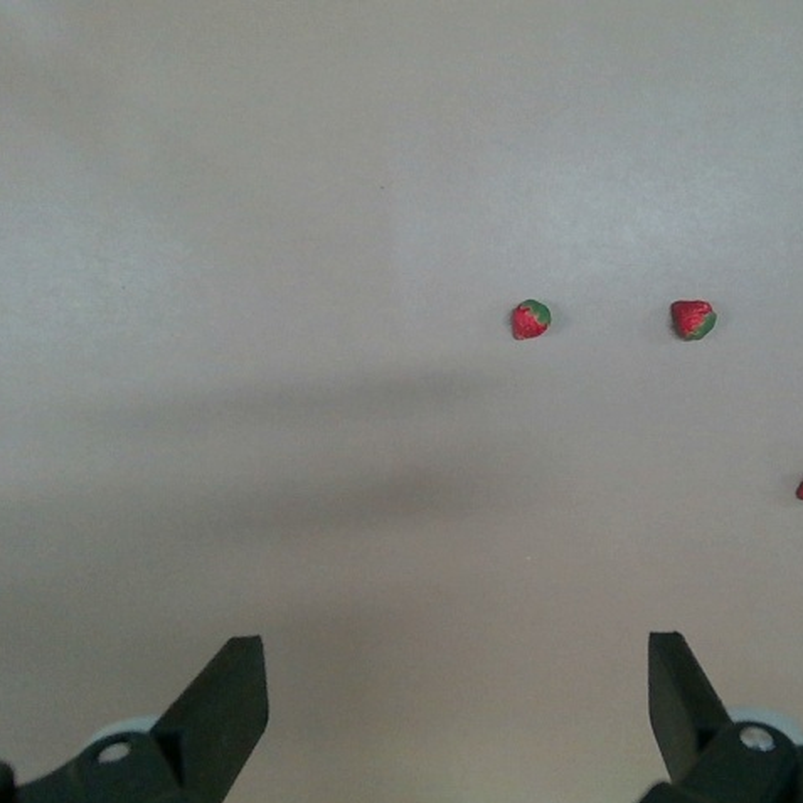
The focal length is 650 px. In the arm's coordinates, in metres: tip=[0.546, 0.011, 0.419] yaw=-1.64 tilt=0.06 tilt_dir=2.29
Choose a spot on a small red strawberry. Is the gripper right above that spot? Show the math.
Small red strawberry: at (692, 315)
Going straight down, the gripper lands at: (504, 397)
Error right in the image ≈ 0.160 m
Error up in the image ≈ 0.070 m
Image right, in the arm's axes = (cos(yaw), sin(yaw)) = (cos(-1.64), sin(-1.64)) = (-0.069, -0.998)
Image up, in the arm's axes = (-sin(yaw), cos(yaw)) = (0.998, -0.069)
Move = error right × image right + error up × image up = 0.160 × (-0.069, -0.998) + 0.070 × (0.998, -0.069) = (0.059, -0.165) m
New position = tip + move = (0.546, 0.011) + (0.059, -0.165) = (0.605, -0.154) m
Length of the move = √(0.059² + (-0.165)²) = 0.175 m
Lined up (within 0.02 m)? 0.175 ≥ 0.02, so no
